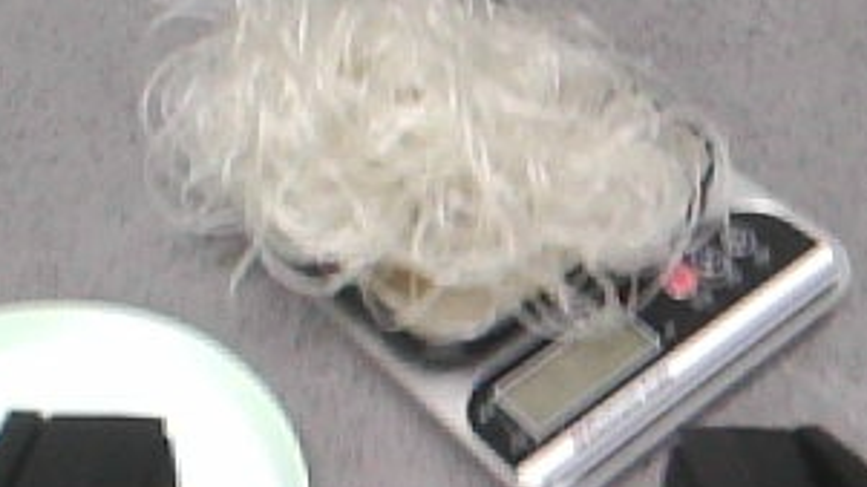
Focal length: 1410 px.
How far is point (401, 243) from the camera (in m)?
0.419
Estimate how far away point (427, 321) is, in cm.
44.1
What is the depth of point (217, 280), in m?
0.506
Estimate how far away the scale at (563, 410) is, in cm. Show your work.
Physical size: about 14.7 cm
Edge pixels: (427, 410), (847, 276)
Size in pixels = sqrt((847 - 427)^2 + (410 - 276)^2) = 441 px
Depth = focal length * physical size / size in pixels = 1410 * 14.7 / 441 = 47.0 cm
